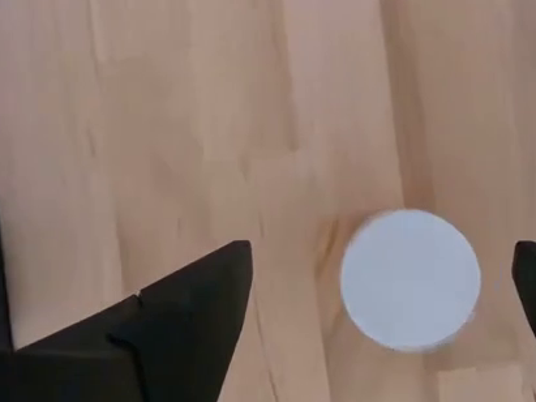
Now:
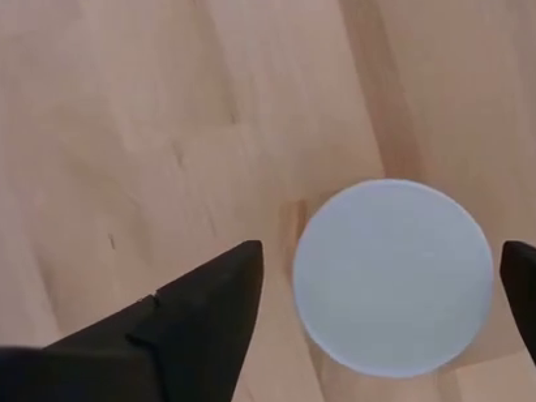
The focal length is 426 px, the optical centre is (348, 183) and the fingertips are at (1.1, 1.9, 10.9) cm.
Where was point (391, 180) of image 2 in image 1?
[414, 210]
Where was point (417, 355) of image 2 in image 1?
[421, 335]
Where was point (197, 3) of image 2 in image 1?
[279, 53]
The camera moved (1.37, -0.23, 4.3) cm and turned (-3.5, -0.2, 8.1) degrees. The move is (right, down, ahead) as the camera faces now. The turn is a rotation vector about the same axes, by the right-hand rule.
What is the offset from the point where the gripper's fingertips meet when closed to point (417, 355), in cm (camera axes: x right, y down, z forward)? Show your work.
Match in image 1: (421, 335)
Lens distortion: small
Corrected for the turn = (421, 335) rotated by (3.5, 0.2, -8.1) degrees = (440, 295)
Shift in y = 295 − 355 = -60 px
Pixels from centre = 295 − 183 = 112 px
Depth = (focal length × move down − pixels from centre × move ahead) ÷ shift = (426 × (-0.23) − 112 × 4.3) ÷ (-60) = (-97.98 − 481.6) ÷ (-60) = -579.58 ÷ (-60) = 9.7 cm
Right of the camera = (x − centre x) × depth ÷ focal length = (417 − 348) × 9.7 ÷ 426 = 1.6 cm
Down from the camera = (y − centre y) × depth ÷ focal length = (355 − 183) × 9.7 ÷ 426 = 3.9 cm
From the fingertips = (right, down, depth) − fingertips = (1.6, 3.9, 9.7) − (1.1, 1.9, 10.9) = (0.5, 2.0, -1.2) cm
Between the fingers? maybe
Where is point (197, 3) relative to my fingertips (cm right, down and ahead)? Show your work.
Match in image 1: (279, 53)
Lens distortion: small
Corrected for the turn = (279, 53) rotated by (3.5, 0.2, -8.1) degrees = (259, 35)
Shift in x = 259 − 197 = 62 px
Pixels from centre = 259 − 348 = -89 px
Depth = (focal length × move right − pixels from centre × move ahead) ÷ shift = (426 × 1.37 − (-89) × 4.3) ÷ 62 = (583.62 − (-382.7)) ÷ 62 = 966.32 ÷ 62 = 15.6 cm
Right of the camera = (x − centre x) × depth ÷ focal length = (197 − 348) × 15.6 ÷ 426 = -5.5 cm
Down from the camera = (y − centre y) × depth ÷ focal length = (3 − 183) × 15.6 ÷ 426 = -6.6 cm
From the fingertips = (right, down, depth) − fingertips = (-5.5, -6.6, 15.6) − (1.1, 1.9, 10.9) = (-6.6, -8.5, 4.7) cm
Between the fingers? no
